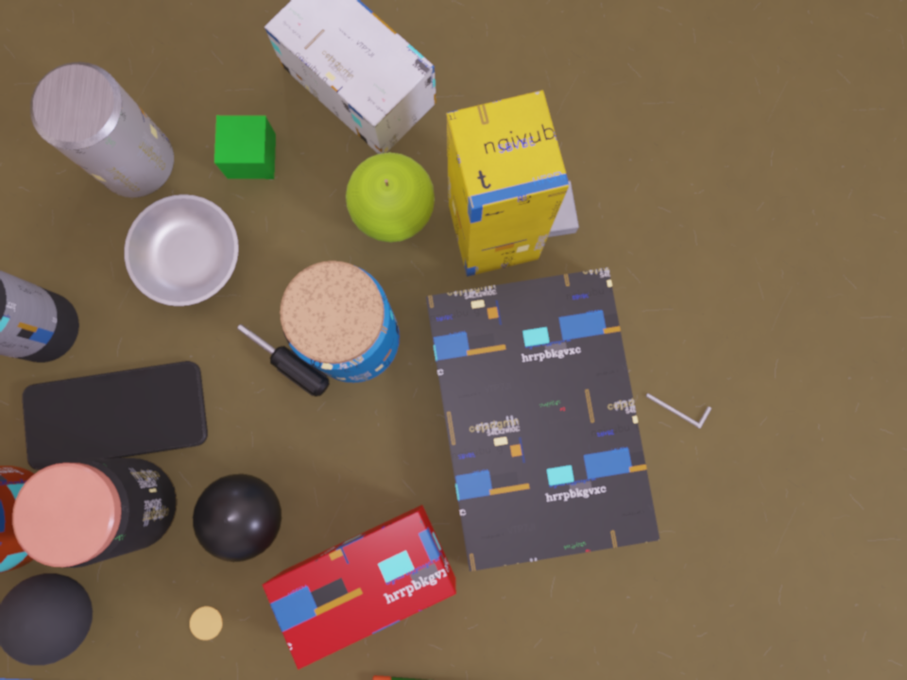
Could you estimate how far the spot at pixel column 456, row 195 is from the camera? Answer in a sentence. The camera is 0.603 m from the spot at pixel column 456, row 195.
Where along the depth axis is the ball at pixel column 237, row 518, counting from the camera? Answer in a sentence. It's about 0.617 m away.
Tell me the distance from the camera to the box at pixel column 360, row 586. Tell me briefly. Estimated at 0.599 m.
The spot at pixel column 497, row 227 and the spot at pixel column 459, row 649: which one is nearer to the camera? Answer in a sentence. The spot at pixel column 497, row 227 is nearer the lens.
please estimate depth for the can at pixel column 101, row 129
Answer in a sentence. That's 0.599 m.
